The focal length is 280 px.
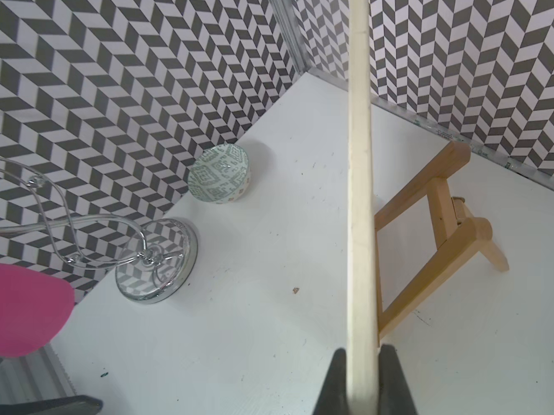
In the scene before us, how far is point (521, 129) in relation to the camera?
1.151 ft

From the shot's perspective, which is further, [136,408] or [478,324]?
[136,408]

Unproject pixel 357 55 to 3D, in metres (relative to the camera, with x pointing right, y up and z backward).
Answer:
(0.031, 0.054, -0.101)

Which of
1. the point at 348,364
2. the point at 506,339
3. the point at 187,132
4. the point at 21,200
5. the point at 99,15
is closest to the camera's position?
the point at 348,364

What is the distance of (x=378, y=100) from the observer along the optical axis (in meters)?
0.560

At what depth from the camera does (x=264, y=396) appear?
415 millimetres

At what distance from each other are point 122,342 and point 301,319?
30.3 cm

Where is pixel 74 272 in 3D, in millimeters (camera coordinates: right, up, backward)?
(-362, -111, -625)

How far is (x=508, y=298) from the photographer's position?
34.3cm

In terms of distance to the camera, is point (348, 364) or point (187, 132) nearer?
point (348, 364)

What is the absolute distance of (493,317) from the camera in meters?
0.341

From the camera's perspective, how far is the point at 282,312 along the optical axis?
17.95 inches

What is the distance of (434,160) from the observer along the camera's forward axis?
23.5 cm

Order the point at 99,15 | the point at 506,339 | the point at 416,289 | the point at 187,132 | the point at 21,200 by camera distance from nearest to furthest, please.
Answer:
1. the point at 416,289
2. the point at 506,339
3. the point at 99,15
4. the point at 21,200
5. the point at 187,132

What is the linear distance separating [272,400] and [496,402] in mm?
295

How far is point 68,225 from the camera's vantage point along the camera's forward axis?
22.29 inches

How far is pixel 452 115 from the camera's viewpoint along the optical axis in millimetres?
431

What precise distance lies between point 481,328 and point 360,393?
1.299 feet

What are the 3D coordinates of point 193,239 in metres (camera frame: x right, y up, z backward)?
(-0.145, -0.055, -0.571)

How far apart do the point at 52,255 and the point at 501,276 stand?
0.748m

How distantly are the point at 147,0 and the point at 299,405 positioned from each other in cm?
59.4

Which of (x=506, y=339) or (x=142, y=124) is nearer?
(x=506, y=339)

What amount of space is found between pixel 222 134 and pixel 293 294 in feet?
1.240
